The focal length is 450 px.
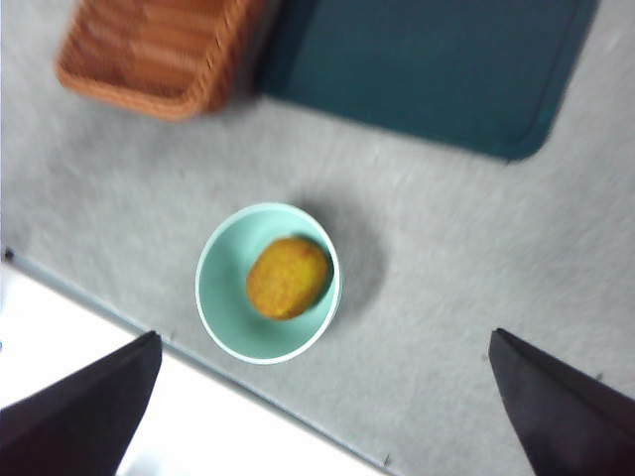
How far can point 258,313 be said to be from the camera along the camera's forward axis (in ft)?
1.239

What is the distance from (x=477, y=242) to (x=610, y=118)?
0.130 metres

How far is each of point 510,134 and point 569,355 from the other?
0.167 m

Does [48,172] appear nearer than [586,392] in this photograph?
No

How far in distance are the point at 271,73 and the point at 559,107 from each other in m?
0.251

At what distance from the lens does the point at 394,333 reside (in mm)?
353

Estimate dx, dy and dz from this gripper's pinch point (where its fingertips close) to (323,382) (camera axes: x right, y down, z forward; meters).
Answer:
(-0.002, 0.090, 0.243)

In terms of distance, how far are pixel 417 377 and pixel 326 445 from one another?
0.302 ft

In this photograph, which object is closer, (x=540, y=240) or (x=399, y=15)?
(x=540, y=240)

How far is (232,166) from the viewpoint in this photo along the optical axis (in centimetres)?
42.8

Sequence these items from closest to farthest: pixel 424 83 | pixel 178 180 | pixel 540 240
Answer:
pixel 540 240 → pixel 424 83 → pixel 178 180

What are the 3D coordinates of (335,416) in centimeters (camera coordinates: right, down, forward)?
(0.8, 14.4, 35.9)

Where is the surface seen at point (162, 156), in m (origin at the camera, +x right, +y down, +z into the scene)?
(-0.166, -0.082, 0.457)

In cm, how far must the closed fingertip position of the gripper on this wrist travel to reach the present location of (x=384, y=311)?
24.2

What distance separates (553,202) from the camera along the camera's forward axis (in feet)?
1.086

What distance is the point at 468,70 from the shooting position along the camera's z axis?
14.36 inches

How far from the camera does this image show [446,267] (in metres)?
0.348

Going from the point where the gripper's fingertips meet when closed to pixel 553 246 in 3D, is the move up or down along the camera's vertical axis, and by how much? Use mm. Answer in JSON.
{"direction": "up", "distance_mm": 23}

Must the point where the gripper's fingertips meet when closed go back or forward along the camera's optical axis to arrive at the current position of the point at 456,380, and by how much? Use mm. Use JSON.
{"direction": "forward", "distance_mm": 210}

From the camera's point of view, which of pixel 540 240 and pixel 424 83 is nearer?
pixel 540 240

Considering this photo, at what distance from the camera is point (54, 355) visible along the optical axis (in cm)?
45.9

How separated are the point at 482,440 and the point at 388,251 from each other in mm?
153

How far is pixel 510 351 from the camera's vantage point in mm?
109

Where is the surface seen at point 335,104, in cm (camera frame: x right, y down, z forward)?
(0.9, -11.8, 39.9)

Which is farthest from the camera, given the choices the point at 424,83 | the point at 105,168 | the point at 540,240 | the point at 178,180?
the point at 105,168

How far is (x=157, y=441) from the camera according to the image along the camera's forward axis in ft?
1.331

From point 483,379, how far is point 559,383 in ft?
0.842
